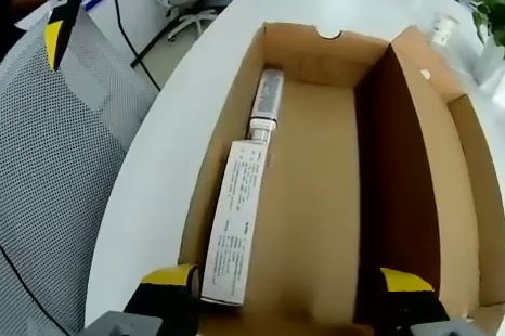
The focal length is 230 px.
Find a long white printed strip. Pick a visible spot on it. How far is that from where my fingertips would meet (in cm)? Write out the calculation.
Where the fingertips would meet: at (305, 257), depth ≈ 12.8 cm
Long white printed strip: at (235, 221), depth ≈ 14.1 cm
Ahead = object depth − fingertip depth = 14.1 − 12.8 = 1.3 cm
Right of the fingertips ≈ -4.4 cm
Down from the fingertips ≈ -1.8 cm
Total distance = √(ahead² + right² + down²) = √(1.3² + (-4.4)² + (-1.8)²) = 4.9 cm
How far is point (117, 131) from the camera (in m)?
0.24
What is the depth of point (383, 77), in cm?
23.7
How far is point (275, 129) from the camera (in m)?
0.26
